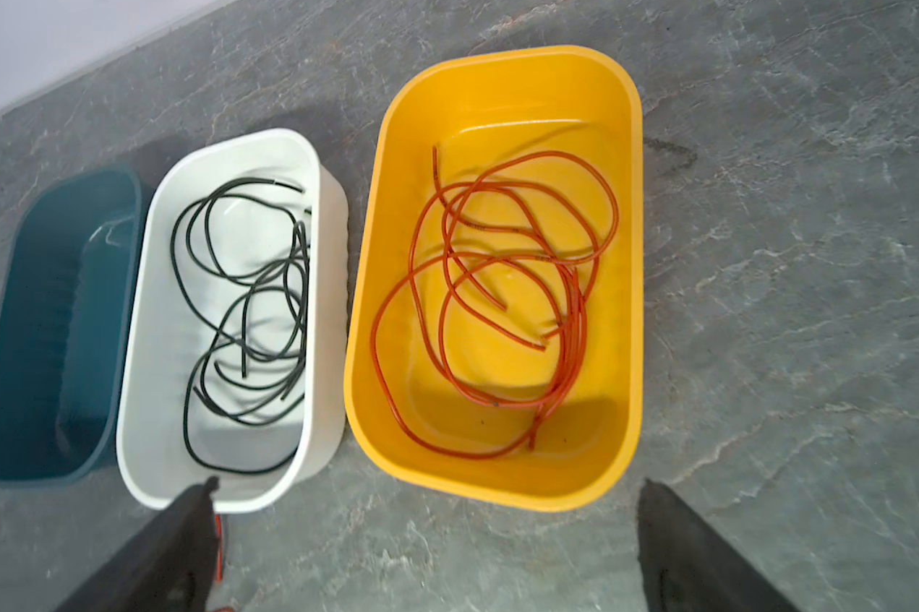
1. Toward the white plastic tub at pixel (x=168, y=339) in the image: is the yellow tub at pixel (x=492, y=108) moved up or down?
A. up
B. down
B
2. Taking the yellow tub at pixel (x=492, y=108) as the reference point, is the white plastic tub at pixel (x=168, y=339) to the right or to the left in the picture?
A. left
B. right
A
